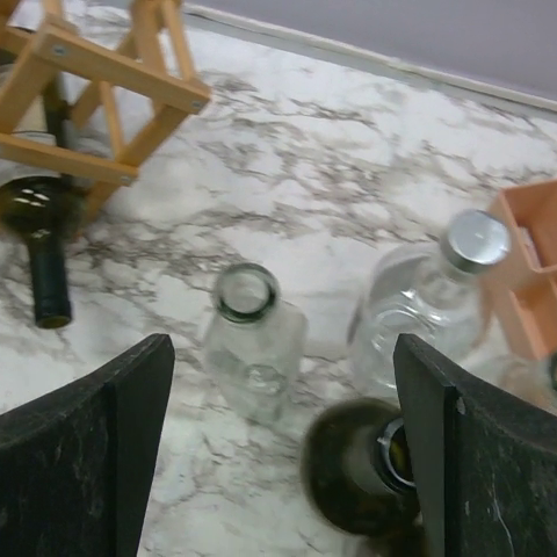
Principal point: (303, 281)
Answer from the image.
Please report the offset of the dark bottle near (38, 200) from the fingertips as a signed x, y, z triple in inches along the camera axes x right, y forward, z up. [-8.5, 10.6, 3.4]
